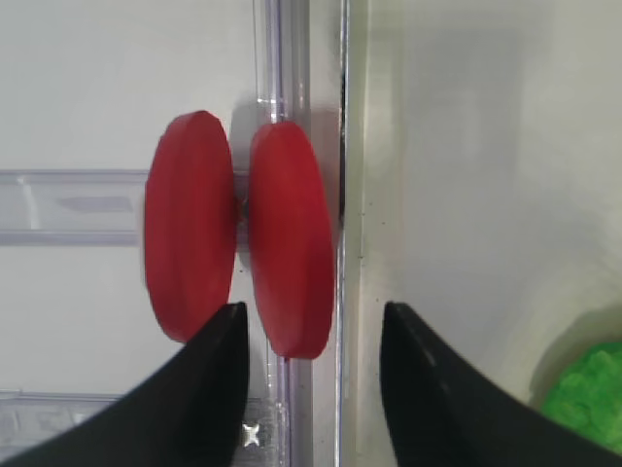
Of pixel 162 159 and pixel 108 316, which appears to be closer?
pixel 162 159

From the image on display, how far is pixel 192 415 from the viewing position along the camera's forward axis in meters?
0.071

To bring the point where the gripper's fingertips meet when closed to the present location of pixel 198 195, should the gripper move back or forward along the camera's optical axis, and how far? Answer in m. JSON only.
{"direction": "forward", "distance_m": 0.028}

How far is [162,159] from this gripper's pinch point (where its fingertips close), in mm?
62

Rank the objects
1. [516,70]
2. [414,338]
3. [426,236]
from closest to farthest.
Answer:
[414,338] → [516,70] → [426,236]

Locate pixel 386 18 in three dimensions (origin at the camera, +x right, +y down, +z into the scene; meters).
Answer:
(0.030, -0.077, 0.191)

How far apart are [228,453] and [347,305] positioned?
0.125m

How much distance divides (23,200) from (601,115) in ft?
0.822

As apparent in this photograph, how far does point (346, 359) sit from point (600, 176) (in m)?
0.136

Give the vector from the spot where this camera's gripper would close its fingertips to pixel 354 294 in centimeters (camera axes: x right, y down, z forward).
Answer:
(1.8, 1.0, 9.8)

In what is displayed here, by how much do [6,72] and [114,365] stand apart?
14.3 cm

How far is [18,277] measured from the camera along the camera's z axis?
22.8 centimetres

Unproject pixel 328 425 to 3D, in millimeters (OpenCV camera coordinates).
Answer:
(8, 106, 238)

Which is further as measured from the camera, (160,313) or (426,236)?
(426,236)

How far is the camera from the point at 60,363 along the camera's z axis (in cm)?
23.8

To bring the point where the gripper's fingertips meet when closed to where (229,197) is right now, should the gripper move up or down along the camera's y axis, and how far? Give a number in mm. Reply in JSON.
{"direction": "up", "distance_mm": 34}

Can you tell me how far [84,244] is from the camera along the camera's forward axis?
222 mm

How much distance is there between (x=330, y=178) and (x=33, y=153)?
0.132m

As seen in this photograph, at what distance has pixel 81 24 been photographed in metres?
0.199

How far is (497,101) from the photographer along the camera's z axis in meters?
0.195

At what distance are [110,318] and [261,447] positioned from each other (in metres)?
0.100

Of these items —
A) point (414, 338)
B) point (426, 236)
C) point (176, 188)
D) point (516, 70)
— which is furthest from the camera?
point (426, 236)

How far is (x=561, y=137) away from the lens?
19.7 cm

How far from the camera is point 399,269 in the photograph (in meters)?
0.217

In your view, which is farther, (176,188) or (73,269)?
(73,269)

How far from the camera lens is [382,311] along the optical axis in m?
0.222

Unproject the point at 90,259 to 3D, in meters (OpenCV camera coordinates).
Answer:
(-0.103, 0.022, 0.224)
